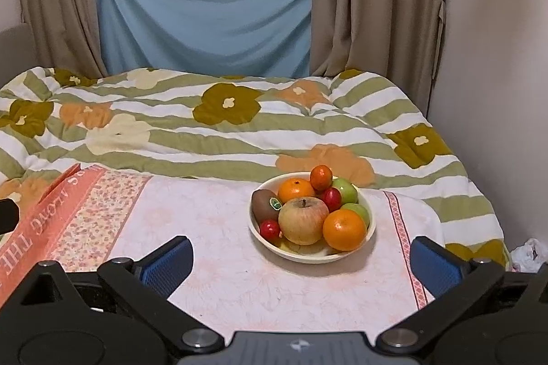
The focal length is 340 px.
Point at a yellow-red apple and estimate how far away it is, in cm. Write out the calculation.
Position in the image: (303, 219)
Endpoints: (296, 244), (308, 197)
Apparent span = √((308 - 296)² + (244 - 197)²) = 49 px
Physical span ≈ 7.0 cm
Depth = focal length × physical span / apparent span = 340 × 7.0 / 49 = 48.6 cm
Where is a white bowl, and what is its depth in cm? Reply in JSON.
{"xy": [317, 257], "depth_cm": 43.8}
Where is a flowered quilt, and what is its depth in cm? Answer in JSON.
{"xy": [225, 124], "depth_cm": 112.5}
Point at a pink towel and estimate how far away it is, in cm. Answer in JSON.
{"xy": [212, 215], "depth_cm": 53.9}
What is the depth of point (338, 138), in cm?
108.4
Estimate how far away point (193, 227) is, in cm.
51.4
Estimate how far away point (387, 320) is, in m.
0.39
